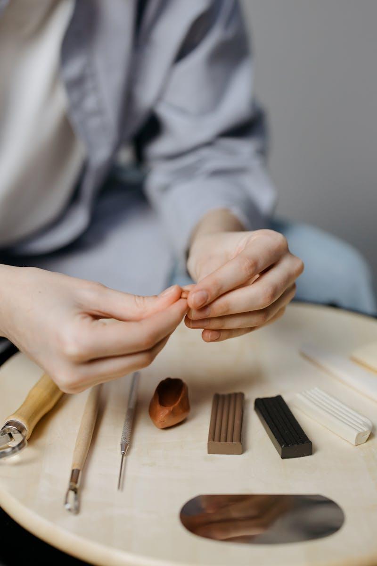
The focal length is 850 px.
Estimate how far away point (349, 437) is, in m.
0.690
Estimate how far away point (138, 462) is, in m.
0.670
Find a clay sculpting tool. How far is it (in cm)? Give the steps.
Pixel: (82, 448)
Edges: (69, 510), (96, 386)
Span in pixels = √((96 - 69)² + (510 - 386)²) = 127 px
Real span ≈ 10.0 cm
Depth = focal length × real span / span in pixels = 850 × 10.0 / 127 = 66.9 cm
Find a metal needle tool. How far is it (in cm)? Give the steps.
Pixel: (129, 422)
Edges: (118, 489), (136, 371)
Span in pixels = √((136 - 118)² + (489 - 371)²) = 119 px
Real span ≈ 9.9 cm
Depth = focal length × real span / span in pixels = 850 × 9.9 / 119 = 70.7 cm
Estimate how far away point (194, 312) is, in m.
0.698
